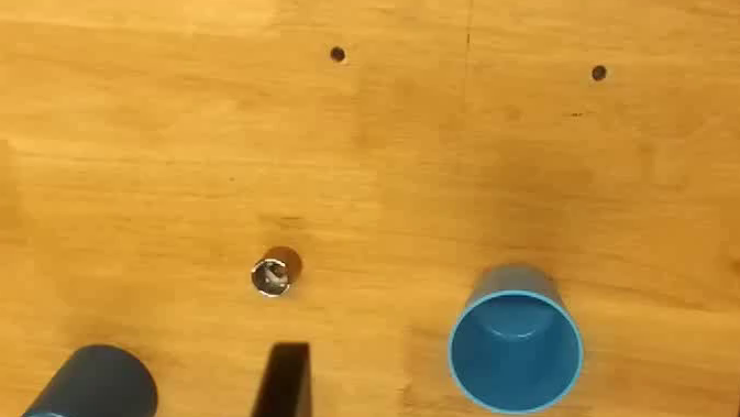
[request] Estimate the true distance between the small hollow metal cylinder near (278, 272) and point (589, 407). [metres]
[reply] Roughly 0.232 metres.
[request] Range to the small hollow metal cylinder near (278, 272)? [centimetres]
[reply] That's 54.2 centimetres.
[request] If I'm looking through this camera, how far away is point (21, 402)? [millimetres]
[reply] Roughly 627 millimetres from the viewpoint.
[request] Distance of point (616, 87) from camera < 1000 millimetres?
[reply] Yes
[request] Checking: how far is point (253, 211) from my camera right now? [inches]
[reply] Maybe 21.7 inches.
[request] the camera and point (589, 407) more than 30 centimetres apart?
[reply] Yes
